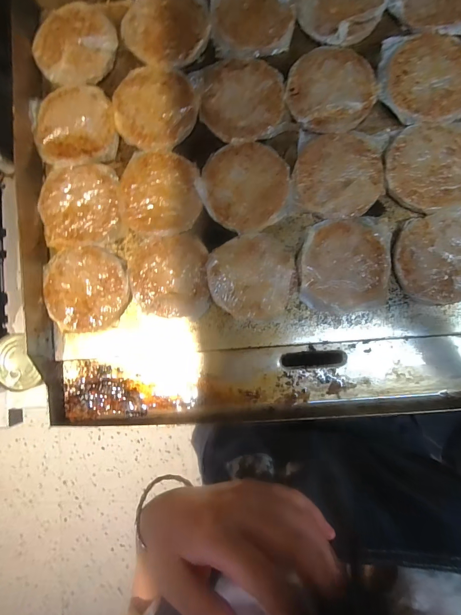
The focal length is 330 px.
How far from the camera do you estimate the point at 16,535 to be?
147.6 centimetres

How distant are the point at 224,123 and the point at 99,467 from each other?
152.2 centimetres

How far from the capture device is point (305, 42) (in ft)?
1.339

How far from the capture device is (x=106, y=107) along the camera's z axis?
1.327ft

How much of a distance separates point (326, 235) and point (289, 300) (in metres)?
0.087

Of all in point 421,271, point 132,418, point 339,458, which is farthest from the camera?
point 132,418

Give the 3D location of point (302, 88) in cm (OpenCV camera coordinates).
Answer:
(8.5, -26.0, 38.8)

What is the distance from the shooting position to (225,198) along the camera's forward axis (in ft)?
1.286

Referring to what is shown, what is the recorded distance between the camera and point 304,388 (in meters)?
0.407

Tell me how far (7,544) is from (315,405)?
1811 mm

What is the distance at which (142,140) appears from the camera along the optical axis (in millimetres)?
404

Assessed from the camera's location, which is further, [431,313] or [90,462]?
[90,462]

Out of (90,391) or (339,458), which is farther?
(90,391)

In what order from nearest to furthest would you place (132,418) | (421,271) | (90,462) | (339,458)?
(339,458)
(421,271)
(132,418)
(90,462)

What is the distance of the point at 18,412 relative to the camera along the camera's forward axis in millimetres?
714

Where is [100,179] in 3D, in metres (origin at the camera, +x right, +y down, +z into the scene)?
(-0.162, -0.160, 0.408)

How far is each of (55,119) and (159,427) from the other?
129.8cm

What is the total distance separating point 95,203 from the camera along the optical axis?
408 millimetres

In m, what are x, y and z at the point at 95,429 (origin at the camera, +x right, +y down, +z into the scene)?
(-0.607, 0.547, 1.464)

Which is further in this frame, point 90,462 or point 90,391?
point 90,462

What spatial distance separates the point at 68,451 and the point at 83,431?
11.6 cm

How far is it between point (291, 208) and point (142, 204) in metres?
0.182

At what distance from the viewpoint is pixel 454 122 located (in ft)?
1.232
